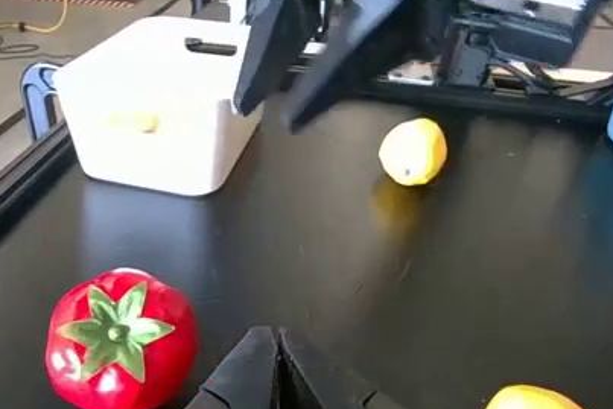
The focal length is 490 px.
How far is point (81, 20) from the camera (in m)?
3.745
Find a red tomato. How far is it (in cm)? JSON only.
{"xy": [120, 348], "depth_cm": 20.9}
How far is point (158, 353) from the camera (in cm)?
21.3
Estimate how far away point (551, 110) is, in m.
0.524
